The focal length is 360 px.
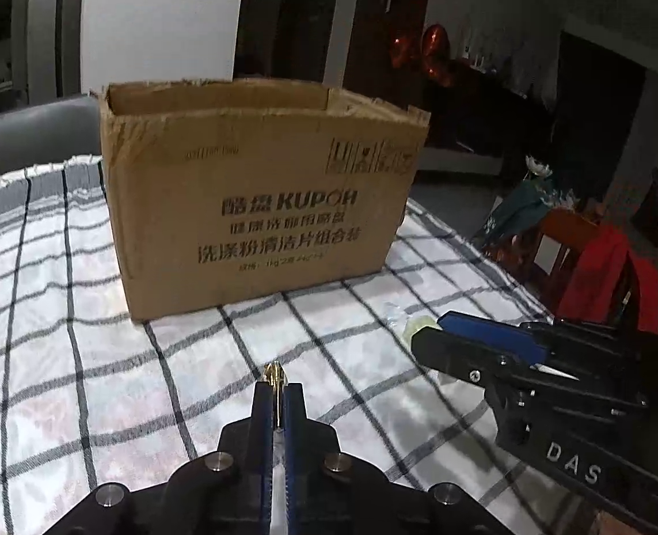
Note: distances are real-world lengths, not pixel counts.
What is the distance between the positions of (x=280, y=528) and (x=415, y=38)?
3.01 metres

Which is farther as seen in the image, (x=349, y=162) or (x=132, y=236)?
(x=349, y=162)

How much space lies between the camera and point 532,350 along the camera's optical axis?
5.58 inches

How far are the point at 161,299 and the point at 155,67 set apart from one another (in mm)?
1230

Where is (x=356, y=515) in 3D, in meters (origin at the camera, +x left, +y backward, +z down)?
(-0.007, -0.060, 0.051)

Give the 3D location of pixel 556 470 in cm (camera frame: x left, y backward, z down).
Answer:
(-6.8, -7.3, 5.4)

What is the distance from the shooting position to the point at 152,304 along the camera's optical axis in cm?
22.4

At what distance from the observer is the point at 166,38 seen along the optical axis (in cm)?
99.5

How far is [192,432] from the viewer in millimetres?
175

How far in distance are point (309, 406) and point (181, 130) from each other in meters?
0.18

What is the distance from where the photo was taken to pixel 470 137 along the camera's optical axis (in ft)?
9.92

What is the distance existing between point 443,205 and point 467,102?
109.6cm

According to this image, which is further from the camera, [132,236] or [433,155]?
[433,155]

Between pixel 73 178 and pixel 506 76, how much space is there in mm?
3914

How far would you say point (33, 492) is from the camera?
0.11 meters

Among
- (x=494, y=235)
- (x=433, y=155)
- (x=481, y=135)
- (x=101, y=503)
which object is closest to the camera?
(x=101, y=503)

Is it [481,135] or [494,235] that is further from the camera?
[481,135]

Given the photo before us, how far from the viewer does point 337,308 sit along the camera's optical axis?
291mm

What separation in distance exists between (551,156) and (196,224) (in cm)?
469.7

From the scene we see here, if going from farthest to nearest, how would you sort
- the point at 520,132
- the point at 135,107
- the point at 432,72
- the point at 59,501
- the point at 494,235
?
the point at 520,132, the point at 432,72, the point at 494,235, the point at 135,107, the point at 59,501

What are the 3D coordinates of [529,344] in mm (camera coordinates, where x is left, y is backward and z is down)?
(-95, -143, 33)

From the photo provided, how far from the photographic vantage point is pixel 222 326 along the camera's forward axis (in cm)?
24.7

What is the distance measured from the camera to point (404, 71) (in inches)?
94.77
